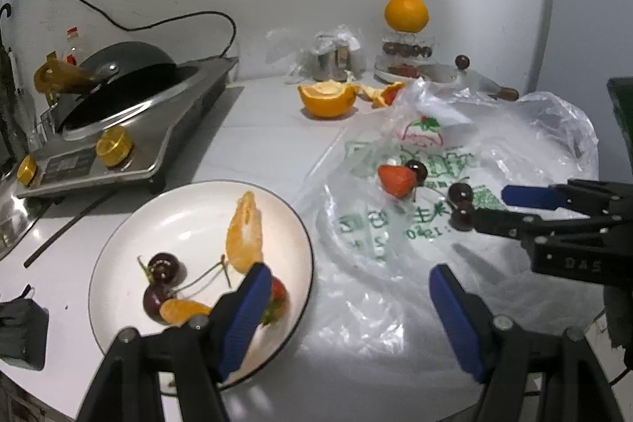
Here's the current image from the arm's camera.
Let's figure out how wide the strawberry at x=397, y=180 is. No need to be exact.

4 centimetres.

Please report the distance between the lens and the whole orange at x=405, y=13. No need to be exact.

45 centimetres.

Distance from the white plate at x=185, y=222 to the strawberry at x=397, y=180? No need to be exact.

20 centimetres.

